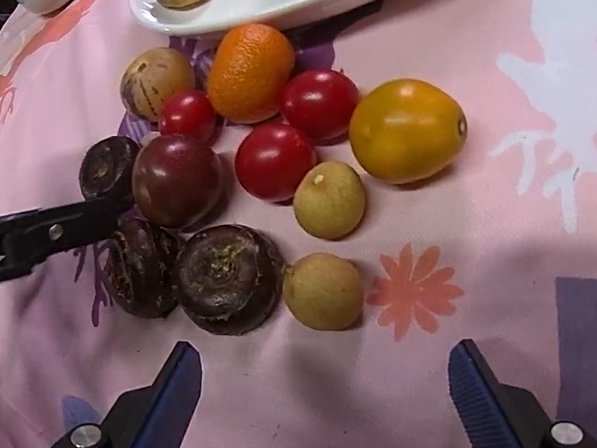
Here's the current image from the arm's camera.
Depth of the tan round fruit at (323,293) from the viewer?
13.5 cm
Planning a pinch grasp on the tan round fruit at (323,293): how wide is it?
2.6 cm
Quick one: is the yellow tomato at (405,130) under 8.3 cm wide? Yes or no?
yes
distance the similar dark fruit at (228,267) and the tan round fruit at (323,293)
4.0 cm
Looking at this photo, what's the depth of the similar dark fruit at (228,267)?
15.4 cm
